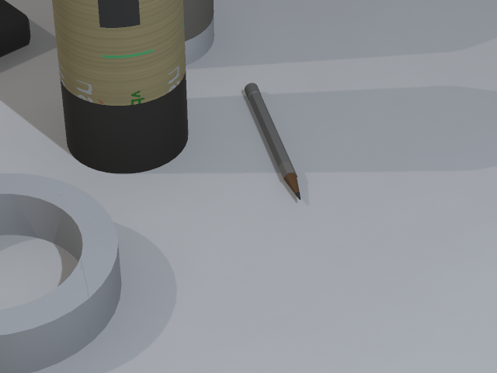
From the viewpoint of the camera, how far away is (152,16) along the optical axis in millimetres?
678

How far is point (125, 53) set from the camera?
2.244ft

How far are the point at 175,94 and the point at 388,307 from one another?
14.8 centimetres

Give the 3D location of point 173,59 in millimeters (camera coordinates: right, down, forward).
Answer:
(-35, -59, 702)

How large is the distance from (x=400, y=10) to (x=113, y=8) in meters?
0.223

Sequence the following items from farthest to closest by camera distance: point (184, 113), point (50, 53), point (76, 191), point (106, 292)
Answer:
point (50, 53) > point (184, 113) > point (76, 191) > point (106, 292)

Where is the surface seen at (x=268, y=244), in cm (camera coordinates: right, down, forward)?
(0.9, 2.6, 68.5)

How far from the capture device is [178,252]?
0.682 meters

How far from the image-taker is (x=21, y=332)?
0.609 meters

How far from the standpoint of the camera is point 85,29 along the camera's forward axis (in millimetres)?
679

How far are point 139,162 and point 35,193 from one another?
0.065 metres

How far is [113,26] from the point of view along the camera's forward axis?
0.675 meters

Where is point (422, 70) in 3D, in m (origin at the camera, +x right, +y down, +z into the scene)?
(0.091, -0.061, 0.793)

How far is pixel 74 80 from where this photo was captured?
70.2 cm

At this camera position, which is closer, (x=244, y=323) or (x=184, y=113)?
(x=244, y=323)

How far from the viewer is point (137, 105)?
703mm

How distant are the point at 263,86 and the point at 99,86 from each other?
11.5cm

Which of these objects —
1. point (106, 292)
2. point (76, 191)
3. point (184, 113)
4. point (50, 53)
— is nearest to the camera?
point (106, 292)

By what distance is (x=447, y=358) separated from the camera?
62.8 centimetres

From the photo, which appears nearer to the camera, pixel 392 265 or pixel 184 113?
pixel 392 265

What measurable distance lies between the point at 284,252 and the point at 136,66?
108 millimetres

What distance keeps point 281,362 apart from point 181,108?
0.154 meters

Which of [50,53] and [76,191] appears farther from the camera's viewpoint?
[50,53]
